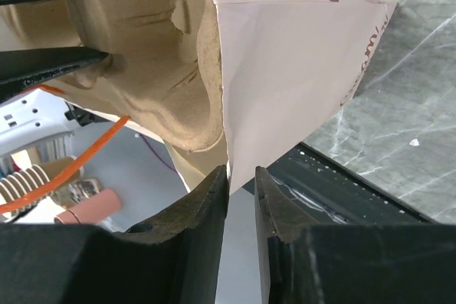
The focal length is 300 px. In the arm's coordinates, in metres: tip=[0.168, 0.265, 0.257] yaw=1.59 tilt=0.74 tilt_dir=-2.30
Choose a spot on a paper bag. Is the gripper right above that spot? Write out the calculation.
Paper bag: pixel (237, 50)
Where the gripper would land: (244, 171)
Offset right in the image ≈ 0.013 m (measured parallel to the ground, though from here the point appears left of the landing spot)
Offset up in the image ≈ 0.062 m
Image right, in the arm's axes = (cos(yaw), sin(yaw)) = (cos(1.59), sin(1.59)) = (-0.019, 1.000)
Image up, in the arm's axes = (-sin(yaw), cos(yaw)) = (-1.000, -0.019)
Move = offset right × image right + offset up × image up = 0.013 × (-0.019, 1.000) + 0.062 × (-1.000, -0.019) = (-0.062, 0.012) m
Goal = tip + move = (0.168, 0.265) + (-0.062, 0.012) = (0.106, 0.277) m
Distance to move = √((-0.062)² + 0.012²) = 0.063 m
Lined up (within 0.02 m)? 0.063 ≥ 0.02, so no
